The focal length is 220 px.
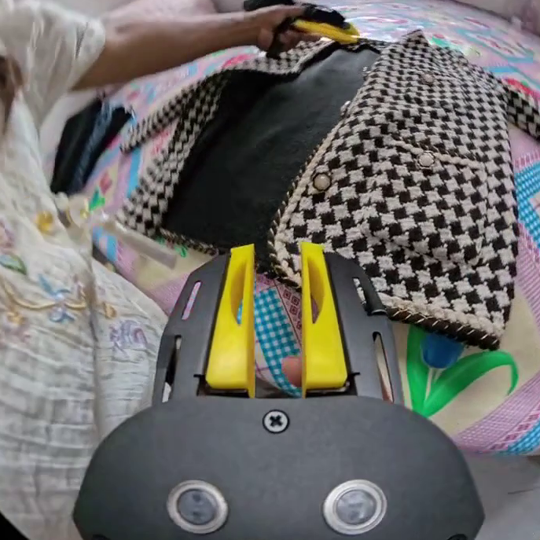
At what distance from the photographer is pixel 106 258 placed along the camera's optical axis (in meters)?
0.378

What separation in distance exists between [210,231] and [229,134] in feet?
0.602

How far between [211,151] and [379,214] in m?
0.291

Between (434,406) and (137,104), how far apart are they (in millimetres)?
1184

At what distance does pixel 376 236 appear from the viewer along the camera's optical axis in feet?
0.674

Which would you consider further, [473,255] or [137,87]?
[137,87]

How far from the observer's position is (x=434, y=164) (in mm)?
193

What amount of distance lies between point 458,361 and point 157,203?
0.442 m

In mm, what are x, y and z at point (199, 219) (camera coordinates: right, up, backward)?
(-102, 71, -304)

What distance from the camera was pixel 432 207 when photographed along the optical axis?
0.185 m

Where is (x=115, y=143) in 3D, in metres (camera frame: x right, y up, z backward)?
(-0.533, 0.413, -0.568)

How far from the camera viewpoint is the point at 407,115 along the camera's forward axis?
0.217m

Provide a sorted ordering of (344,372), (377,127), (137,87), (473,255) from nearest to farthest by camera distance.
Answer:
1. (344,372)
2. (473,255)
3. (377,127)
4. (137,87)

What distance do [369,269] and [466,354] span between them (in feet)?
0.444

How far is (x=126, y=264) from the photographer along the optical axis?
0.347m

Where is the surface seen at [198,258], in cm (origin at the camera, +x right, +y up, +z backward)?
(-9.7, 1.4, -29.1)

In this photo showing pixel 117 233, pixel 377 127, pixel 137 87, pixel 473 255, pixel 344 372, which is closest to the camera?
pixel 344 372

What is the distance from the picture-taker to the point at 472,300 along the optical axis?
0.149m

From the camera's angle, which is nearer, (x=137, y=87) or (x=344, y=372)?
(x=344, y=372)

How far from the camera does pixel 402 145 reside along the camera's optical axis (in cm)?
21.2

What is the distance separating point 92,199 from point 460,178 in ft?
2.639

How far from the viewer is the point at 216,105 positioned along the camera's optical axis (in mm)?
327

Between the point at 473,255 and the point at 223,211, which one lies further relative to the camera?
the point at 223,211
